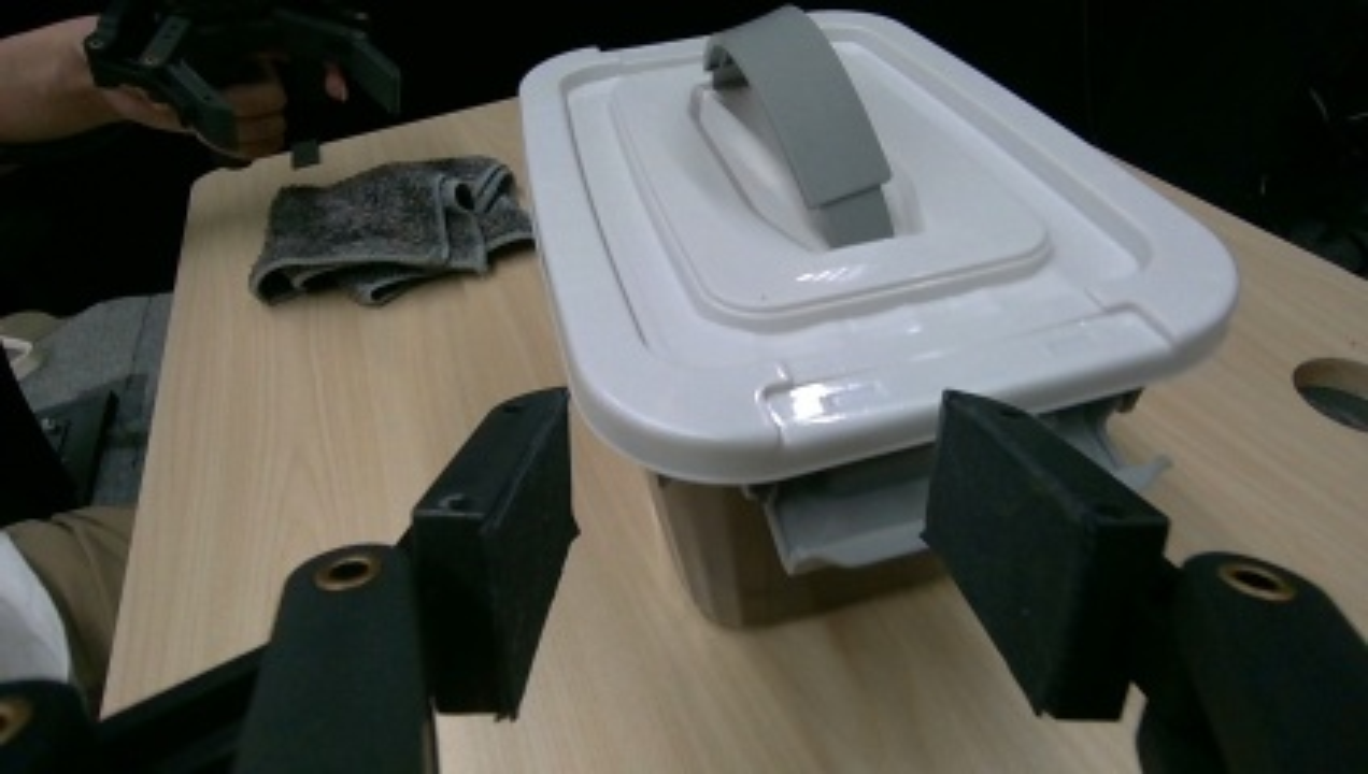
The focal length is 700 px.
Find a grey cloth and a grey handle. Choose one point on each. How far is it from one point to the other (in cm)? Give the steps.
Grey cloth: pixel (404, 224), depth ≈ 42.1 cm
Grey handle: pixel (772, 56), depth ≈ 19.7 cm
Gap across the image ≈ 19.3 cm
Depth gap = 42.1 - 19.7 = 22.4 cm
Total distance = sqrt(gap across the image^2 + depth gap^2) = sqrt(19.3^2 + 22.4^2) = 29.6 cm
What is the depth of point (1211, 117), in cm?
138.7
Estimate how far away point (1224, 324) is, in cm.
16.6
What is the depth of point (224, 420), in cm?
35.1
